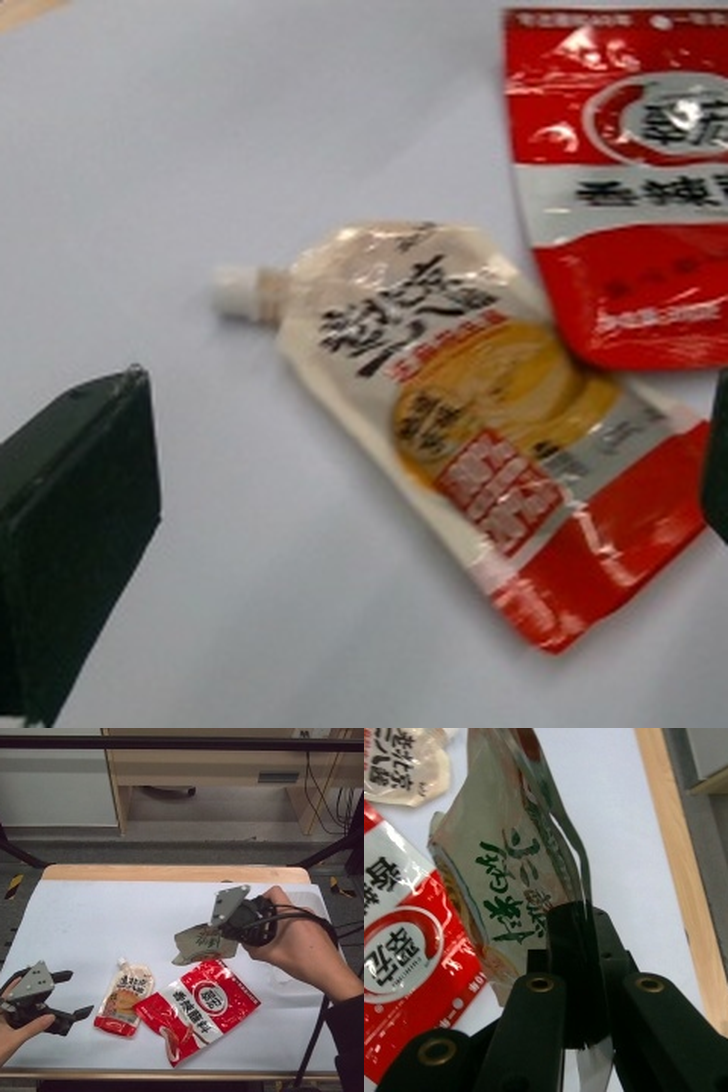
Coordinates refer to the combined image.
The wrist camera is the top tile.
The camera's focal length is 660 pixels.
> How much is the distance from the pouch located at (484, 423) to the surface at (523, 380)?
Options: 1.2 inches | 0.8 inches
0.8 inches
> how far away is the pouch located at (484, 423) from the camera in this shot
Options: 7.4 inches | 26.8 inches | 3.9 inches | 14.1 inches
7.4 inches
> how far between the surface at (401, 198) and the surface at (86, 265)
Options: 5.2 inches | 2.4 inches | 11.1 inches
5.2 inches
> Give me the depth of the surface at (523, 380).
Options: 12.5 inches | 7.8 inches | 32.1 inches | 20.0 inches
7.8 inches
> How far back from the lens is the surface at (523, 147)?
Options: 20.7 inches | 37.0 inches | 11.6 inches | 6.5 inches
11.6 inches
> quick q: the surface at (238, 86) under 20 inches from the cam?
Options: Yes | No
Yes
